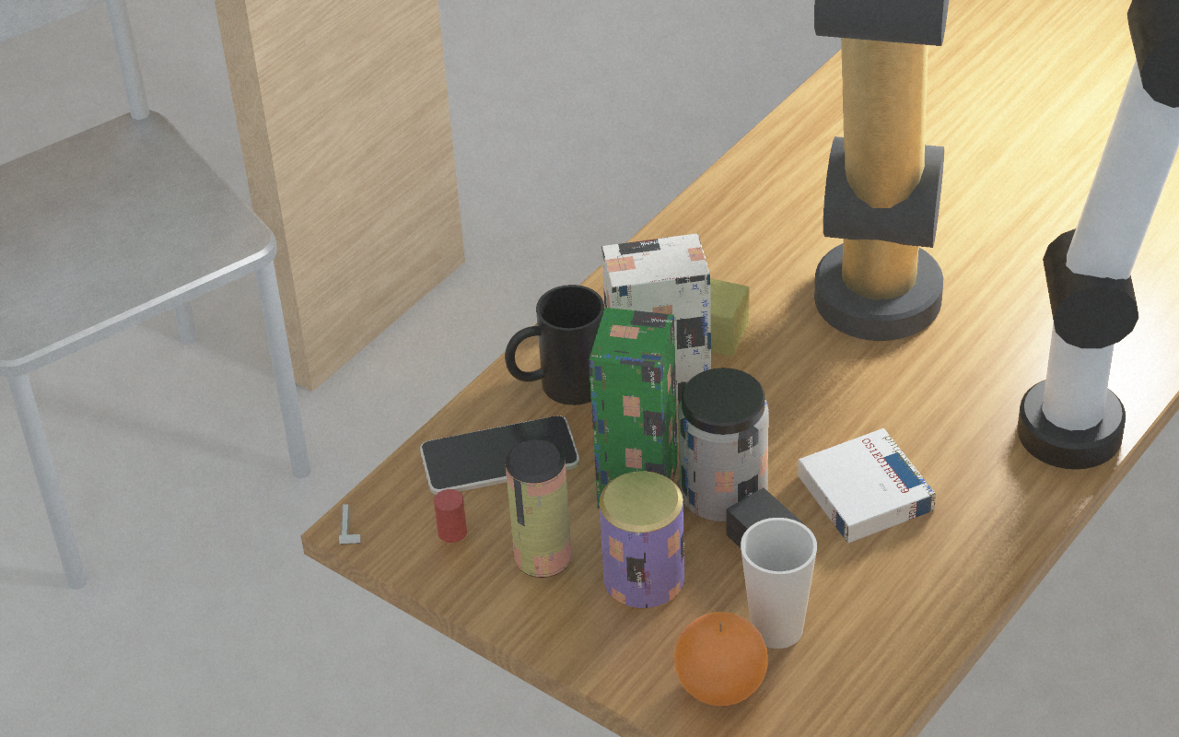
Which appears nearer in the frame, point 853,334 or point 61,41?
point 853,334

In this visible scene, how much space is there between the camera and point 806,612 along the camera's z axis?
6.861 ft

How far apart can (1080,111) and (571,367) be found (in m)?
0.726

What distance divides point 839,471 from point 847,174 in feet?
0.948

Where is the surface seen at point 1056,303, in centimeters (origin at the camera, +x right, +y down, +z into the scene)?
(41.8, -5.8, 207.6)

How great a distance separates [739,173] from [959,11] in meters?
0.402

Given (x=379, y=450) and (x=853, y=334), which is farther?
(x=379, y=450)

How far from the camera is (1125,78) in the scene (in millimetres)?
2649

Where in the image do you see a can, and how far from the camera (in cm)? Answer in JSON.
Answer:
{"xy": [642, 539], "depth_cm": 203.3}

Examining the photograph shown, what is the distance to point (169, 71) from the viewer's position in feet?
14.310

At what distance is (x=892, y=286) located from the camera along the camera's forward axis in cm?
232.8

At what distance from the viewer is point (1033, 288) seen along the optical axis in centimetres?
239.5

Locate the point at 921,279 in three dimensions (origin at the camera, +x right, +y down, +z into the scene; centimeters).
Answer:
(33.8, -9.0, 236.0)

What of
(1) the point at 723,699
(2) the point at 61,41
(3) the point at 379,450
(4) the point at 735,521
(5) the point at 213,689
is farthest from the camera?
(2) the point at 61,41

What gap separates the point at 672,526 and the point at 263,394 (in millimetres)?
1774

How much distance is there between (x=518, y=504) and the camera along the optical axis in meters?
2.071

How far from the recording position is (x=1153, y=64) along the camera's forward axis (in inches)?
74.32

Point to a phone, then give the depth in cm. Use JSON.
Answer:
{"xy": [489, 452], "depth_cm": 224.4}

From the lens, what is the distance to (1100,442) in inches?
85.99
